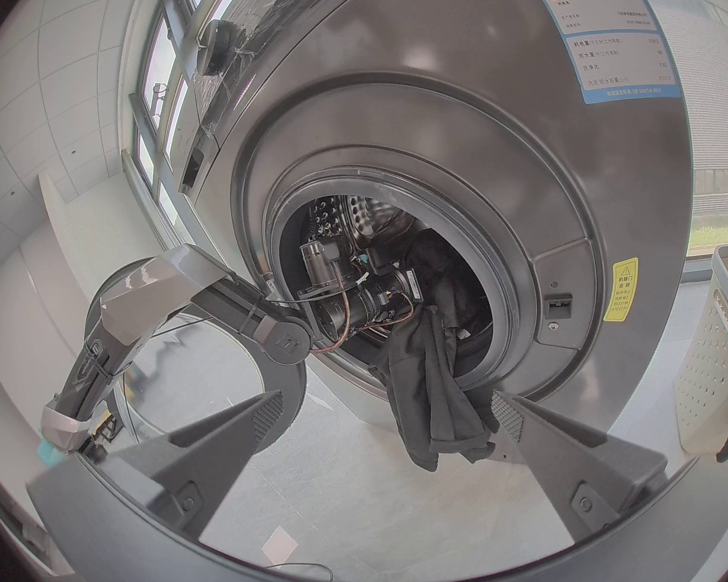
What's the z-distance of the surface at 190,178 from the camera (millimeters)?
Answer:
287mm
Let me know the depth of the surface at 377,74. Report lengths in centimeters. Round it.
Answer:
10cm
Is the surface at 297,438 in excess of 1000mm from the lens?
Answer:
No
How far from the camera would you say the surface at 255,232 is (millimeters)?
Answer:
292mm
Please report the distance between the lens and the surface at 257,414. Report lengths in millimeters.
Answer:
81mm
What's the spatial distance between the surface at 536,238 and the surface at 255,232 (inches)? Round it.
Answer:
13in
